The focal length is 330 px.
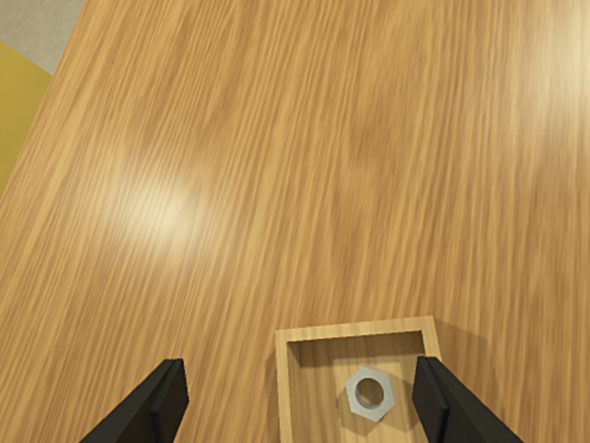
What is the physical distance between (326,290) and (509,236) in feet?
0.40

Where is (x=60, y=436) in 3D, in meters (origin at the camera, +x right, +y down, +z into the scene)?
(-0.186, 0.172, 0.268)

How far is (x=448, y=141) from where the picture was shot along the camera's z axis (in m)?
0.23

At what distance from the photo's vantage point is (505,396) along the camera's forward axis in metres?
0.17

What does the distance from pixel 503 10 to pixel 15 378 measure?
19.97 inches

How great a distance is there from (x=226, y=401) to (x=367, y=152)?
0.678 ft

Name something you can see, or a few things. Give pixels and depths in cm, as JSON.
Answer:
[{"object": "nut", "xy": [364, 405], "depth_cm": 18.8}]

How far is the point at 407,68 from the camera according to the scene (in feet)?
0.84

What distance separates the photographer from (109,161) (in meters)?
0.34

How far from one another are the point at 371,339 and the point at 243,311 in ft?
0.31

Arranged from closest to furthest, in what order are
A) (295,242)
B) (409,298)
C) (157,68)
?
(409,298) → (295,242) → (157,68)

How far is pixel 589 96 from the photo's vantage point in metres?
0.20

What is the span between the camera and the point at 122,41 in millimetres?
393

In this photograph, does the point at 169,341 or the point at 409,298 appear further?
the point at 169,341

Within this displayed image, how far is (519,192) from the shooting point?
203 mm

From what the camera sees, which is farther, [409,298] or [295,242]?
[295,242]

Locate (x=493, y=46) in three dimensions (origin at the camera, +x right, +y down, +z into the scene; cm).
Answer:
(14.7, -12.9, 23.6)

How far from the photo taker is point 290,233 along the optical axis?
0.25m
